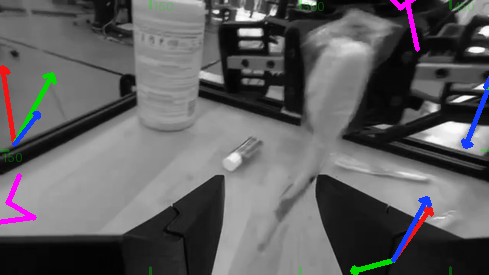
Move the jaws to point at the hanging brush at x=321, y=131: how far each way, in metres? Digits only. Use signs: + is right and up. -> 0.019, 0.026
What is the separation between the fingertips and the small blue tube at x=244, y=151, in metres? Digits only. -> 0.284
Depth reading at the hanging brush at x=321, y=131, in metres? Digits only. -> 0.095
